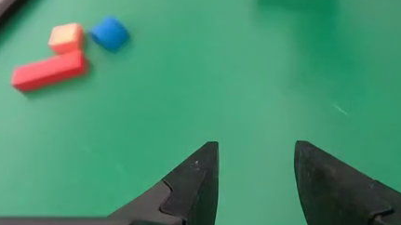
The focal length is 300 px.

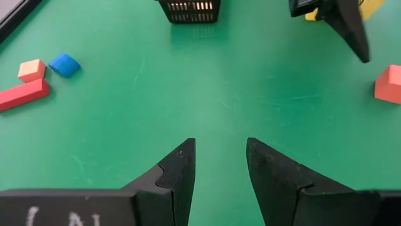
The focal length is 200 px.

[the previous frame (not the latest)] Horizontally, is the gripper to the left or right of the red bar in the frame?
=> right
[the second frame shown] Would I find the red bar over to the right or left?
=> left
